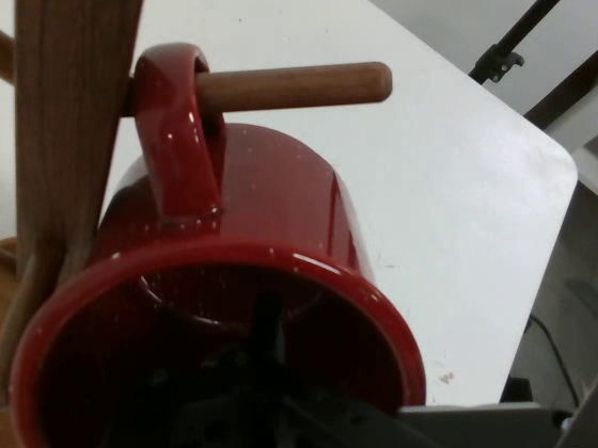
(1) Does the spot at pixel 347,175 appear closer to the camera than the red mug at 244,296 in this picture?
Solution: no
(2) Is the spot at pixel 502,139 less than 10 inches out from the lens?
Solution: no
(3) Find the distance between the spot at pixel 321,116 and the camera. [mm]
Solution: approximately 535 millimetres
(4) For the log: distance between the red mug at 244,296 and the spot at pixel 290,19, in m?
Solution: approximately 0.384 metres
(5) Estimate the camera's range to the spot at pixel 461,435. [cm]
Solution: approximately 10.7 centimetres
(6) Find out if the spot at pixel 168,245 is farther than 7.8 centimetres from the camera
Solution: yes
